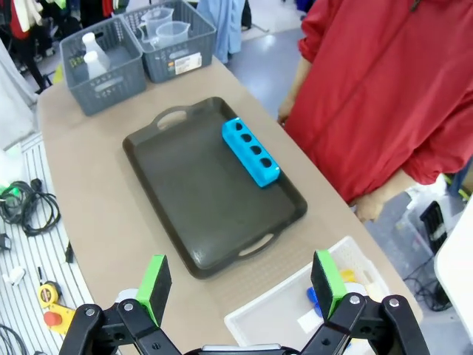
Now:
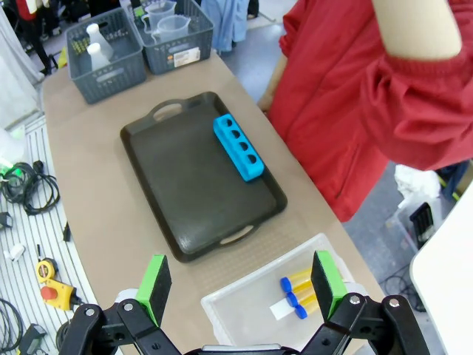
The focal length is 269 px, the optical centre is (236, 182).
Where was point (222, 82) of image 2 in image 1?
[227, 87]
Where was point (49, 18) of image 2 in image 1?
[42, 39]
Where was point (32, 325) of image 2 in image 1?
[36, 352]
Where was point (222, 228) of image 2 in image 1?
[240, 239]
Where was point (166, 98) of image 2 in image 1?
[169, 106]
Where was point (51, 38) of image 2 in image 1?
[45, 58]
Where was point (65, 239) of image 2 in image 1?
[68, 261]
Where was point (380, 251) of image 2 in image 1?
[393, 254]
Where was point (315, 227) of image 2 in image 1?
[339, 231]
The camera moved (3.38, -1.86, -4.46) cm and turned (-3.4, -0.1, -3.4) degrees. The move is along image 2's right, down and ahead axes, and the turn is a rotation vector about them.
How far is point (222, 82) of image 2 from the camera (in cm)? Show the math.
In image 1: (227, 87)
Lens distortion: too large to triangulate
Depth ≈ 77.3 cm
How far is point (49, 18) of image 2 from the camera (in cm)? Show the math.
In image 1: (42, 39)
Lens distortion: too large to triangulate
Depth ≈ 182.2 cm
